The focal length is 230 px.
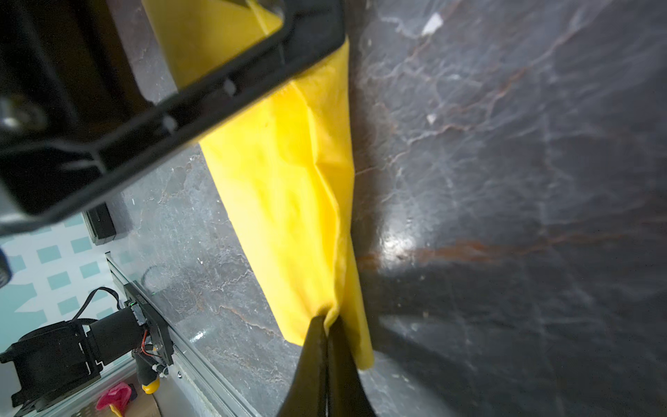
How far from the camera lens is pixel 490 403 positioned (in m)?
0.07

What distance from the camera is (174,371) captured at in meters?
0.35

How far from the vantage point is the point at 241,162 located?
10.2 cm

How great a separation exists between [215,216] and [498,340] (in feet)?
0.51

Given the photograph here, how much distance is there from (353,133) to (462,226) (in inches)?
1.66

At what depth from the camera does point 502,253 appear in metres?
0.06

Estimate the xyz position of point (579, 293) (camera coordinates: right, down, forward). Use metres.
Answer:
(0.057, 0.020, 0.052)

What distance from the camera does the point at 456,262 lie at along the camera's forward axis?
6.7 centimetres

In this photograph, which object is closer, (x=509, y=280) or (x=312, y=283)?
(x=509, y=280)

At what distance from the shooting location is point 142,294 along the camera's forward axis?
385 mm

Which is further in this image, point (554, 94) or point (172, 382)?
point (172, 382)

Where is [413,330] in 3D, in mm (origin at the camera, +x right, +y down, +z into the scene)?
(30, 43, 81)

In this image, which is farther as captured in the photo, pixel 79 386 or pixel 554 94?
pixel 79 386

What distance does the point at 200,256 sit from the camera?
0.618ft

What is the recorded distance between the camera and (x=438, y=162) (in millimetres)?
64

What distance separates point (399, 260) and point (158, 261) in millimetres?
298

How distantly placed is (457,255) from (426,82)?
1.79 inches

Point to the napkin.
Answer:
(288, 181)
